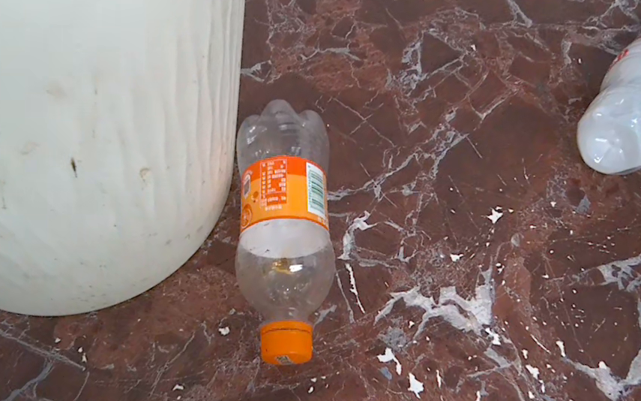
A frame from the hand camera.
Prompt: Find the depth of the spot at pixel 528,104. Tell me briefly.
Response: About 45.0 cm.

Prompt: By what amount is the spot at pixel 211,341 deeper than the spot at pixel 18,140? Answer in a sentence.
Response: Depth difference is 14.8 cm.

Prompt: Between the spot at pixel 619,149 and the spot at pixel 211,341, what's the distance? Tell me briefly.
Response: About 32.1 cm, straight-line.

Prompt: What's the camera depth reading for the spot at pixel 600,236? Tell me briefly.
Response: Approximately 39.4 cm.

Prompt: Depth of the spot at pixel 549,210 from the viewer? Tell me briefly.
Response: Close to 39.9 cm.

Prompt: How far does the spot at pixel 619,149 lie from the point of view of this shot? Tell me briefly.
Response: Looks like 38.1 cm.

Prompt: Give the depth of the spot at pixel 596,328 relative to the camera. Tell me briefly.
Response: Close to 35.5 cm.

